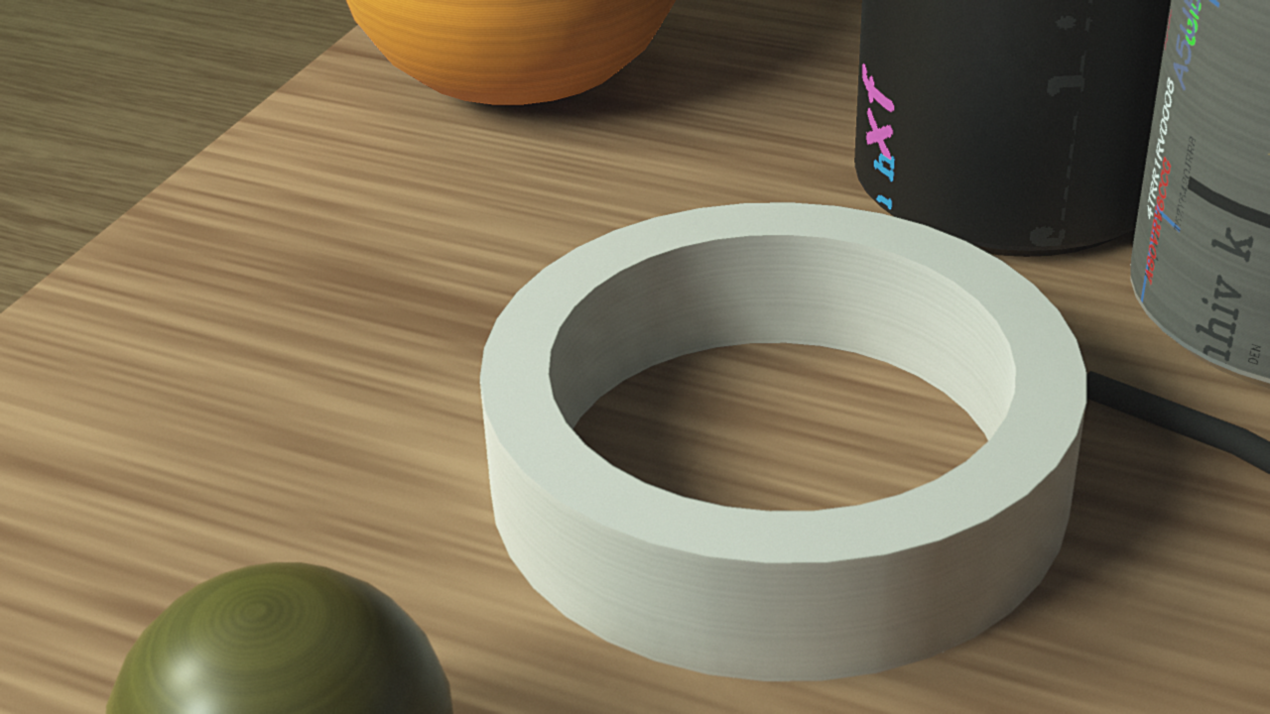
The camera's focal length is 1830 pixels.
3D distance between point (677, 291) and point (576, 374) (centimeters) = 2.6
3D distance between point (535, 442) and point (110, 542) (centimeters) = 7.7
3D distance between point (191, 147) and point (1221, 530) (centimeters) = 157.7
camera proximity point (535, 442) vs point (677, 291) = point (535, 442)
more distant of point (191, 147) / point (576, 374) = point (191, 147)
